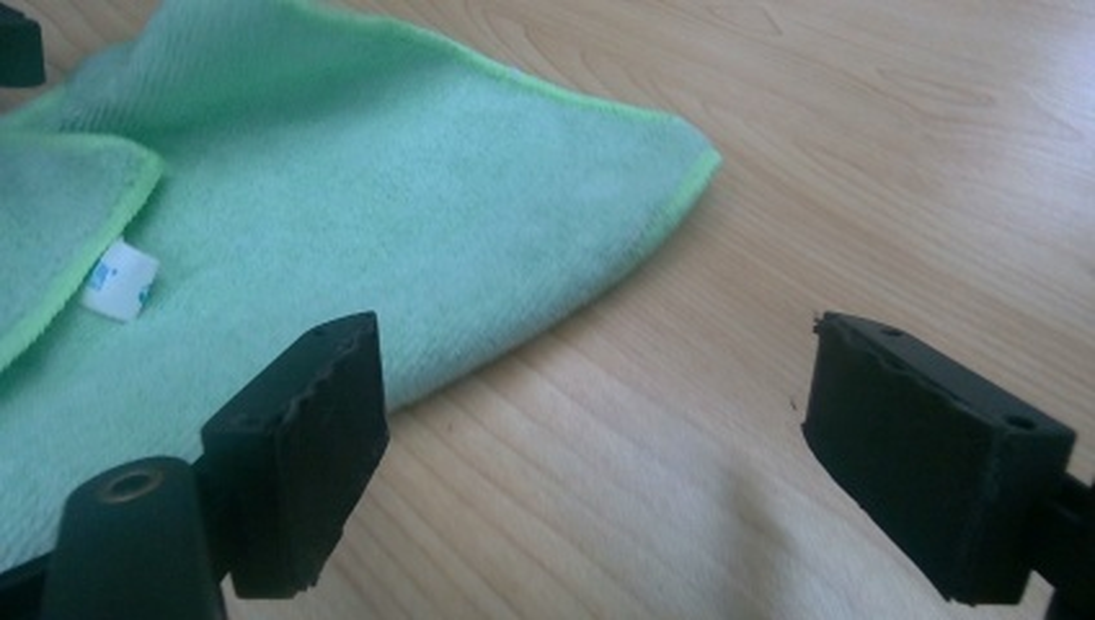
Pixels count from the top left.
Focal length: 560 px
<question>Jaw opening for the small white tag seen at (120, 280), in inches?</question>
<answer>0.7 in</answer>
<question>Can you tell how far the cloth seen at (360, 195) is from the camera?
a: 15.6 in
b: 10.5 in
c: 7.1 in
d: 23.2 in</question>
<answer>c: 7.1 in</answer>
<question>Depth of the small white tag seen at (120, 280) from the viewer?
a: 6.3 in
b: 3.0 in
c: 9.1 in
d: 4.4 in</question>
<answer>a: 6.3 in</answer>
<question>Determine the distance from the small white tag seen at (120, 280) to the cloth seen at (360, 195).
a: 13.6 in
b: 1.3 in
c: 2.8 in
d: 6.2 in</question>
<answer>c: 2.8 in</answer>
